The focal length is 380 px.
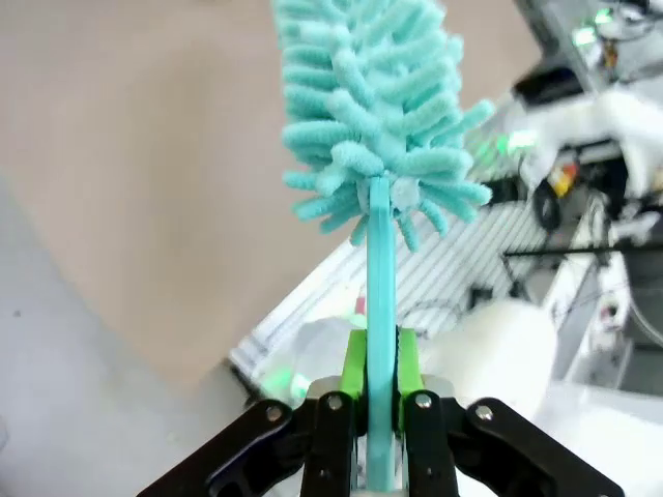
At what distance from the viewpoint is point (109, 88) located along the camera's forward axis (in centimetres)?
36.0

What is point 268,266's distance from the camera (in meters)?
0.461

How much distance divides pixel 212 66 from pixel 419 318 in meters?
0.608

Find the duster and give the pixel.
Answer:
(373,104)

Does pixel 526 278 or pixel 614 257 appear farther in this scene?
pixel 614 257

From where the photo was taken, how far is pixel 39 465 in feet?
2.978

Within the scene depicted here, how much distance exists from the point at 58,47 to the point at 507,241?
1037mm

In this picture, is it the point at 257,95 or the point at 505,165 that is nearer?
the point at 257,95

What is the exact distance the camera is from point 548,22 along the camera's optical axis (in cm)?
143.8

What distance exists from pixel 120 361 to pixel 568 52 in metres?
2.428

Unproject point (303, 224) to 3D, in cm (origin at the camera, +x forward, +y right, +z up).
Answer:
(48.6, -3.8, 3.9)

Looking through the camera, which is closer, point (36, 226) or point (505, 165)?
point (36, 226)

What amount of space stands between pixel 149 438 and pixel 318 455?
1.390m

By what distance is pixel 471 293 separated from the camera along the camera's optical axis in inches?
33.66

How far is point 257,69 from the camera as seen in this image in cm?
45.6

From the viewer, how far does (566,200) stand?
1.063 m

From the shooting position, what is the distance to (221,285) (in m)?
0.431

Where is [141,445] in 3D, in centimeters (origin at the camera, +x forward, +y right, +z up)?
(112.4, -69.6, -69.7)
